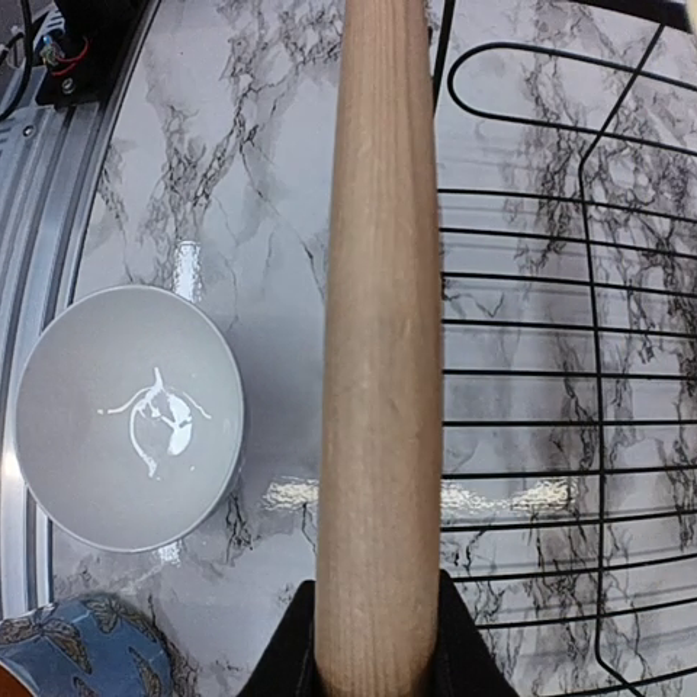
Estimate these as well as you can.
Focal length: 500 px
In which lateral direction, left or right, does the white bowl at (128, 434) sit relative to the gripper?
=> Left, I think.
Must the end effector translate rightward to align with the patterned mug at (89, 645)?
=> no
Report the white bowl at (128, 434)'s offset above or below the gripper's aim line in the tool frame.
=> Move the gripper 6.7 centimeters down.
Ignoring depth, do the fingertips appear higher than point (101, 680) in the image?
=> Yes.
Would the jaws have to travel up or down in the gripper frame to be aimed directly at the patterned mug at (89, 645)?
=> It's down.
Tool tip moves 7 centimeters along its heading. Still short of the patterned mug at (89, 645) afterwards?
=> no
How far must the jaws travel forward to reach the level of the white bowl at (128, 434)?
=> About 14.1 centimeters, forward only.
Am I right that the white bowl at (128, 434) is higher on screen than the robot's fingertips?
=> Yes.
